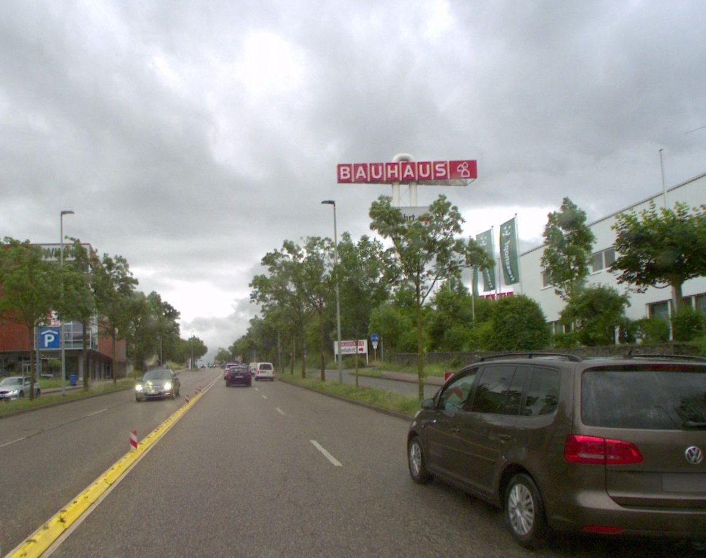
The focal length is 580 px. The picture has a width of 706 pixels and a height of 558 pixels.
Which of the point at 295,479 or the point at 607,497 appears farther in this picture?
the point at 295,479

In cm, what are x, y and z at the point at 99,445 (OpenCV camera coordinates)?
(-489, 314, 1019)

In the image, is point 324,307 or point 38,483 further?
point 324,307

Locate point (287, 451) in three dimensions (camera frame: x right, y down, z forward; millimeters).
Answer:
(-1157, 2936, 9781)

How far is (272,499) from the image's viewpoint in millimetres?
6281

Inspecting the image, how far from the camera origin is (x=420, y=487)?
723cm

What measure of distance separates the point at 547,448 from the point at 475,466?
1.42 meters

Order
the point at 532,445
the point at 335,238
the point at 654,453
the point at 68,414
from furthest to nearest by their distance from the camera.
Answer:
the point at 335,238 → the point at 68,414 → the point at 532,445 → the point at 654,453

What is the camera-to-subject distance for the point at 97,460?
8403 mm

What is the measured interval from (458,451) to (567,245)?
28143mm

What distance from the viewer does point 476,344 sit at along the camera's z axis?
41591 mm

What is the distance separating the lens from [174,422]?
14.5 m

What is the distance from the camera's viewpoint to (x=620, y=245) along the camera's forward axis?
25.7 metres

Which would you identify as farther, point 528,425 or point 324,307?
point 324,307

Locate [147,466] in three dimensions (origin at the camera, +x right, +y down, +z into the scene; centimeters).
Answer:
(-308, 275, 800)

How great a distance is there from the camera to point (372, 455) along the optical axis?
32.1 ft

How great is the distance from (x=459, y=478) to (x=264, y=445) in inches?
207

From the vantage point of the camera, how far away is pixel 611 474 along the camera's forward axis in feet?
13.8

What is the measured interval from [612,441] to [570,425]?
367 millimetres

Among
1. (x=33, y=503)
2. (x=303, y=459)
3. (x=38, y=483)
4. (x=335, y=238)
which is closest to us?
(x=33, y=503)

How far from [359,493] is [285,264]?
32.7 meters

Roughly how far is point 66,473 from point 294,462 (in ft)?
11.3

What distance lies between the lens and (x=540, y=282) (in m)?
49.8
